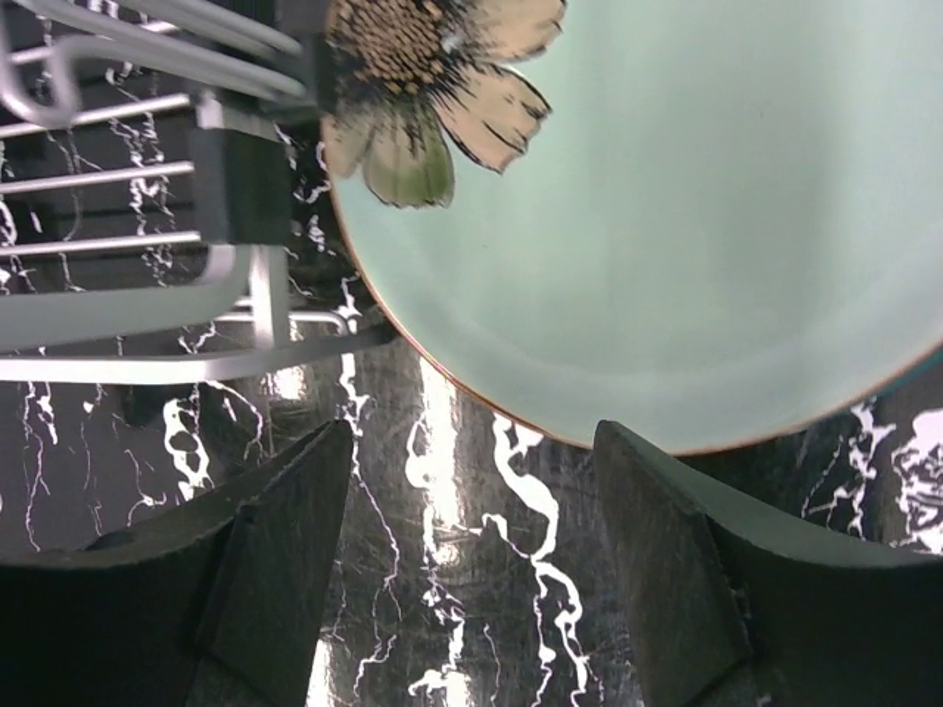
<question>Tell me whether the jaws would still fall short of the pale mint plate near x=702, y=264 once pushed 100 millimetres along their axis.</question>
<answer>No</answer>
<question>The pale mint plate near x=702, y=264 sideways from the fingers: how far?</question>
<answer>Maybe 2.7 inches to the right.</answer>
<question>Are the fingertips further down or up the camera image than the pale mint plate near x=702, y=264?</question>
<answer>In the camera image, the fingertips appear further down.</answer>
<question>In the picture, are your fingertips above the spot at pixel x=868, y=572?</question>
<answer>Yes.</answer>
